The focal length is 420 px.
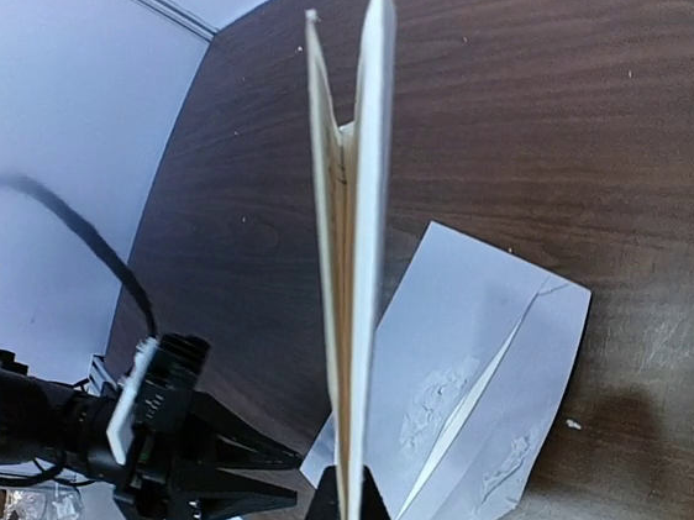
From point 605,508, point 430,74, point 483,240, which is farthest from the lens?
point 430,74

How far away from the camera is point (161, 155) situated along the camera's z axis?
2.542ft

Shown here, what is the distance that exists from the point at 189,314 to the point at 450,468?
36.9 centimetres

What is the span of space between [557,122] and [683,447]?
212 millimetres

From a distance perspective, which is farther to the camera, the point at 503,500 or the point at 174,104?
the point at 174,104

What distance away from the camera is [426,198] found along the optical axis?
30.3 centimetres

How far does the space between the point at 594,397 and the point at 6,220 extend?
2.736 feet

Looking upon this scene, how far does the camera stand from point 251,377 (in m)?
0.38

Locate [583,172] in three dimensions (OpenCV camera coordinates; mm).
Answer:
(146, -54, 227)

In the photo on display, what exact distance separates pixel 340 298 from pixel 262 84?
530mm

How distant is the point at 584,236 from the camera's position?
0.22 m

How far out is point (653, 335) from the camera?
0.18 meters

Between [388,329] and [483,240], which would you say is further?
[388,329]

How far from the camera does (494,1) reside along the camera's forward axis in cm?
30.7

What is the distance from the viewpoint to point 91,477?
0.21 m

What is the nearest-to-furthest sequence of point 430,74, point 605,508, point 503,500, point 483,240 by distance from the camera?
point 605,508 < point 503,500 < point 483,240 < point 430,74

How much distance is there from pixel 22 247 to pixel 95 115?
0.930 ft

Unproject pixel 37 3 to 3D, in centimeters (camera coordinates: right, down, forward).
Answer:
(-58.6, -49.0, 53.8)

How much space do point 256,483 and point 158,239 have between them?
50.2 centimetres

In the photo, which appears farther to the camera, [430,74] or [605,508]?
[430,74]

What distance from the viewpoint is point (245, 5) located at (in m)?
0.70

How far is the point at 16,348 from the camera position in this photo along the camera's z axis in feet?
1.92

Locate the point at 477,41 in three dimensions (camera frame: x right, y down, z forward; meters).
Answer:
(0.110, -0.184, 0.309)
